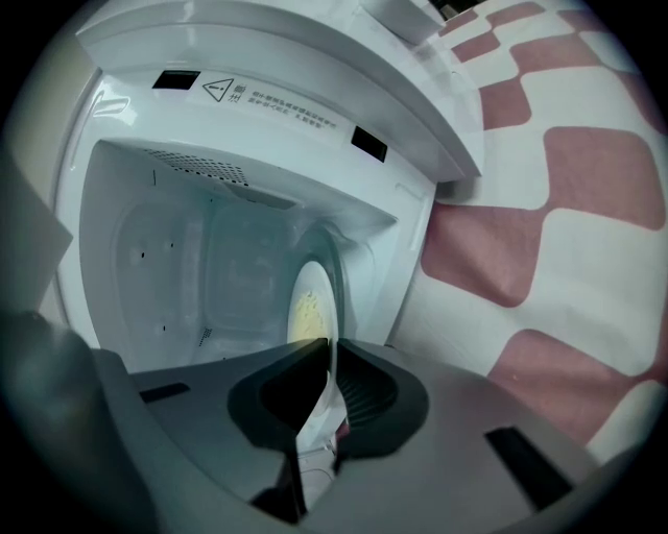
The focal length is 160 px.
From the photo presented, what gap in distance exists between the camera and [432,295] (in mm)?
111

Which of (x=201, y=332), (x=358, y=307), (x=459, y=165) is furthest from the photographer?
(x=201, y=332)

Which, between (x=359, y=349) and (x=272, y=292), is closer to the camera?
(x=359, y=349)

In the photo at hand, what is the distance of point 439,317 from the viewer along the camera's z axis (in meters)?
0.10

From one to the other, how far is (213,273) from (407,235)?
0.33 m

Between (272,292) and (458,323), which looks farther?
(272,292)

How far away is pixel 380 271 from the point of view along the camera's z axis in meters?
0.10

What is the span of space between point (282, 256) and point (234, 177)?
9.34 inches

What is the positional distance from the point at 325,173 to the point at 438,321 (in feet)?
0.41

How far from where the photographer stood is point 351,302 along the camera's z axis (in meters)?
0.12

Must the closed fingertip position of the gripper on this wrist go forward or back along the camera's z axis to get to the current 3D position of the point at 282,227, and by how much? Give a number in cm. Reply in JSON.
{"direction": "forward", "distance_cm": 19.7}

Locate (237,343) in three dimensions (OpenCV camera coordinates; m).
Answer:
(-0.210, 0.172, 0.285)

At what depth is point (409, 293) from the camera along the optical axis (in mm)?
130

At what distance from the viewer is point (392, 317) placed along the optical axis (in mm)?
115

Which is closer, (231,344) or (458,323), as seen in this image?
(458,323)

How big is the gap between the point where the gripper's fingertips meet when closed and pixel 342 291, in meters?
0.04

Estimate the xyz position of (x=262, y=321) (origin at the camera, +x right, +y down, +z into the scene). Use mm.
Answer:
(-169, 135, 335)

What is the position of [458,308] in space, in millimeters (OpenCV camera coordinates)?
(86, 31, 91)

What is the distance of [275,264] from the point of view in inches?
12.58

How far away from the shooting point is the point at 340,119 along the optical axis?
61 mm

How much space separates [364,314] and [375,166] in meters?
0.10

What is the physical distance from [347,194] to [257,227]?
26.2 cm

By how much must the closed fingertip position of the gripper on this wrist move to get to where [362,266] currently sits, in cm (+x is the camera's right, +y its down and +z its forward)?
(2.8, -5.1, 1.3)

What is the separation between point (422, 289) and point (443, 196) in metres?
0.08

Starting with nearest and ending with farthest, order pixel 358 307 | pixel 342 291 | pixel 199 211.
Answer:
pixel 358 307 → pixel 342 291 → pixel 199 211

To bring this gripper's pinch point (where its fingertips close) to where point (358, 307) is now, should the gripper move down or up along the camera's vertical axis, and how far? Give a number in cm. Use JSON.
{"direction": "up", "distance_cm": 2.0}

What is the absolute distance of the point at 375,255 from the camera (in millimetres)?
110
